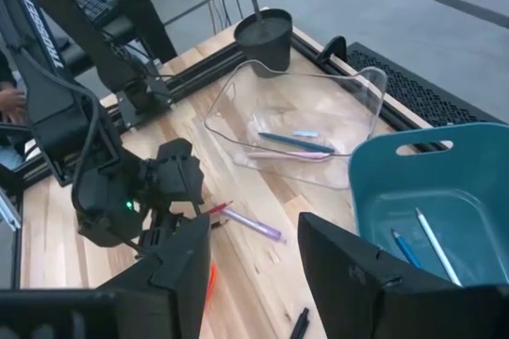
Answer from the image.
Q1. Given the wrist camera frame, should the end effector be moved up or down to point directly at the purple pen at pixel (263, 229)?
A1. Down, toward the purple pen at pixel (263, 229).

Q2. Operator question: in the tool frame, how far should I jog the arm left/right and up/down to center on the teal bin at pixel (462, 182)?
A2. Move 30.0 cm right and 9.7 cm down.

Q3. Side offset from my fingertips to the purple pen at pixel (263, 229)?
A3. Looks like 4.9 cm right.

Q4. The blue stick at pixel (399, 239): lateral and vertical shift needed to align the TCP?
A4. That's 21.9 cm right and 17.0 cm down.

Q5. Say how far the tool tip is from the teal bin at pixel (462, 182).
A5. roughly 41.6 cm

